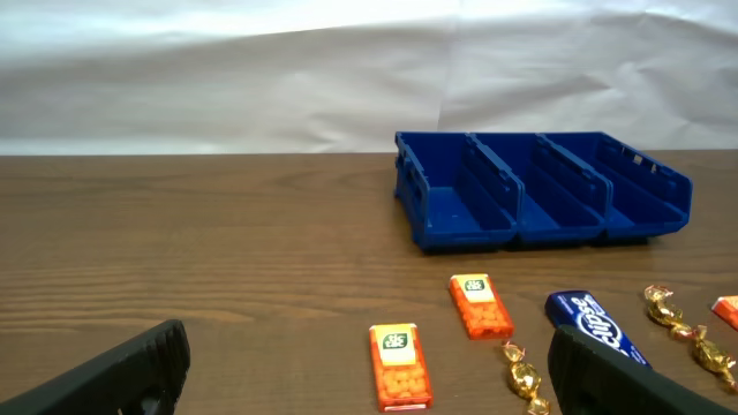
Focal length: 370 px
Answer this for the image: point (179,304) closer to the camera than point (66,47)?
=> yes
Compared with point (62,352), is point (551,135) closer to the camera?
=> no
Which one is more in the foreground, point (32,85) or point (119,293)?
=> point (119,293)
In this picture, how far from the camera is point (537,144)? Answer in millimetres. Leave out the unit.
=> 490
